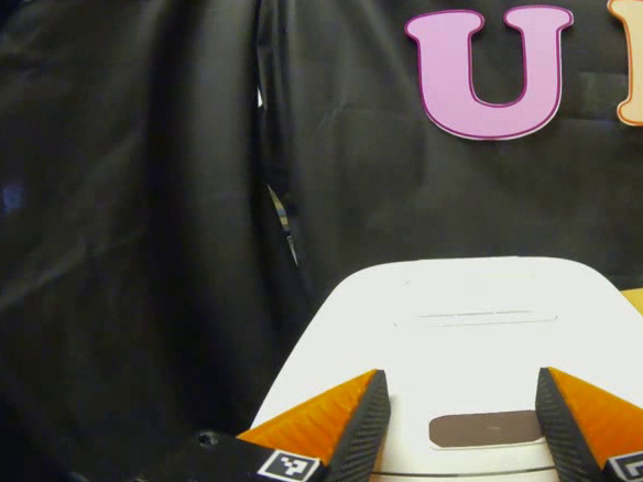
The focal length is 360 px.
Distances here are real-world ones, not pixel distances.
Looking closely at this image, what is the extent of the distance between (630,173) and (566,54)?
0.924 ft

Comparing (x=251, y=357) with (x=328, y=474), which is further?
(x=251, y=357)

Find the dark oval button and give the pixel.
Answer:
(486, 428)

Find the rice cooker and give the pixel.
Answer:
[476, 327]

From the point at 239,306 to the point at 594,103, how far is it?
0.742 metres

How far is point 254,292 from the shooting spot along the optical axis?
0.625 metres

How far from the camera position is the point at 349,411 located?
11.6 cm

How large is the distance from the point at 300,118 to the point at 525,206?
1.472 feet

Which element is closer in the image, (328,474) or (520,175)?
(328,474)

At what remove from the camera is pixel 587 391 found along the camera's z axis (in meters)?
0.093

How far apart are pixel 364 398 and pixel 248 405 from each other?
59.4 centimetres

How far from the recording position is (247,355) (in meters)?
0.622

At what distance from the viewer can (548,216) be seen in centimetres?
54.0

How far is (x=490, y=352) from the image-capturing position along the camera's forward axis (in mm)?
181

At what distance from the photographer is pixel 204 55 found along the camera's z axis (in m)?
0.492

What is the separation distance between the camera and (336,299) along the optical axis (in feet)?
0.904

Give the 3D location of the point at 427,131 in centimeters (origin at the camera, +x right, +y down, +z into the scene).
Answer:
(17.6, -21.9, 56.9)

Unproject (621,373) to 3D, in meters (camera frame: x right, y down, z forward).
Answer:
(0.146, 0.086, 0.121)

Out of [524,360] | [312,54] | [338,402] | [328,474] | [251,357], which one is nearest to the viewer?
[328,474]
